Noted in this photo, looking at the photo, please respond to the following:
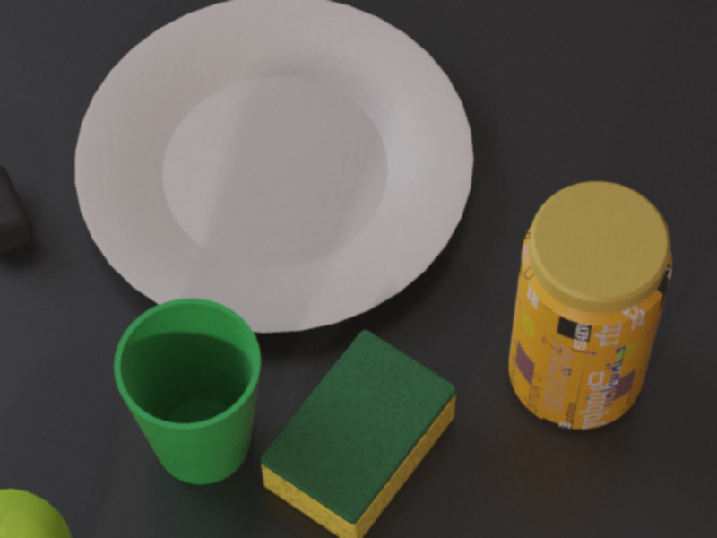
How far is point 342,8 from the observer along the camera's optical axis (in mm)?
1180

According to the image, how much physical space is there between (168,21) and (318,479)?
0.334 m

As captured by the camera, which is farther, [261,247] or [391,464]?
[261,247]

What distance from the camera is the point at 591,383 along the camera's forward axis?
39.70 inches

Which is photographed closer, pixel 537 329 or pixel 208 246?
pixel 537 329

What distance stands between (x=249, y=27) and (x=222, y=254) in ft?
0.498

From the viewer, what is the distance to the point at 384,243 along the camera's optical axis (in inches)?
43.72

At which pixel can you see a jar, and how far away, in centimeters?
(588,303), 94.1 centimeters

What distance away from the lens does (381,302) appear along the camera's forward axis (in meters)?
1.103

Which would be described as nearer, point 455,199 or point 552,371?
point 552,371

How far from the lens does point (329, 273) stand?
110.3 centimetres

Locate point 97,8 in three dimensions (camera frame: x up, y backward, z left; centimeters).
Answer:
(16.0, -120.6, 16.1)

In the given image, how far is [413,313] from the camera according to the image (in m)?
1.100

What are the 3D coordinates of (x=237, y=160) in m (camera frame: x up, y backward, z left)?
(0.064, -1.146, 0.070)

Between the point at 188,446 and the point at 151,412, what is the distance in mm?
58

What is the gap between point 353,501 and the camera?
1.006 metres

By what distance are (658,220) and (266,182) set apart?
0.270m

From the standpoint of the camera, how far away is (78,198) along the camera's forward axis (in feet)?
3.738

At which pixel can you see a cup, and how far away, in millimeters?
(192,385), 1058 millimeters
